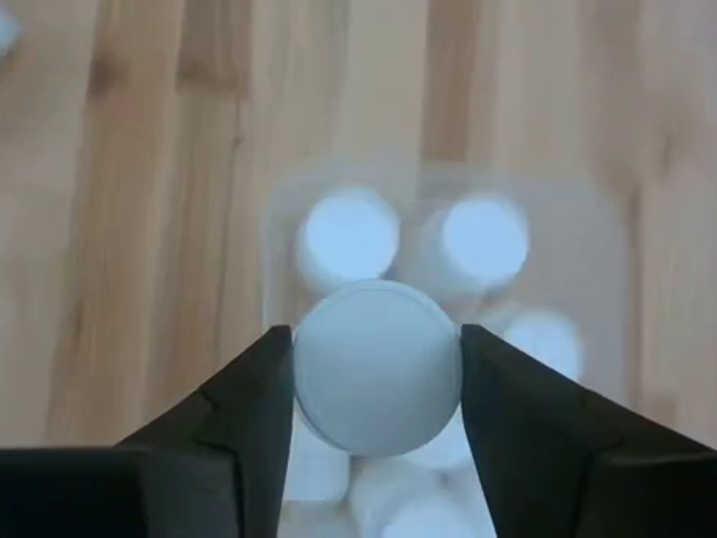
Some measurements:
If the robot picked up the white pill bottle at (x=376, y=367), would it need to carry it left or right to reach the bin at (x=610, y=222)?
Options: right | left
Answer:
right
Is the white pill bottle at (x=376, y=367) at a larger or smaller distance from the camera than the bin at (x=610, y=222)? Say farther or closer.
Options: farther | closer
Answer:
closer
